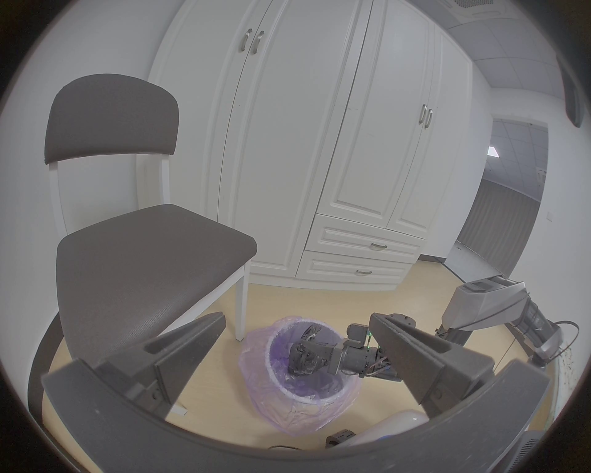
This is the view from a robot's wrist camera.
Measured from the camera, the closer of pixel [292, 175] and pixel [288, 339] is pixel [288, 339].
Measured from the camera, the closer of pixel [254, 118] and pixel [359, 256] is pixel [254, 118].
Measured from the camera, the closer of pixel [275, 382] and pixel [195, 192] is pixel [275, 382].
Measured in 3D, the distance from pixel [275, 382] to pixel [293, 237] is 55 cm.
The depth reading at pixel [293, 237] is 71 cm.
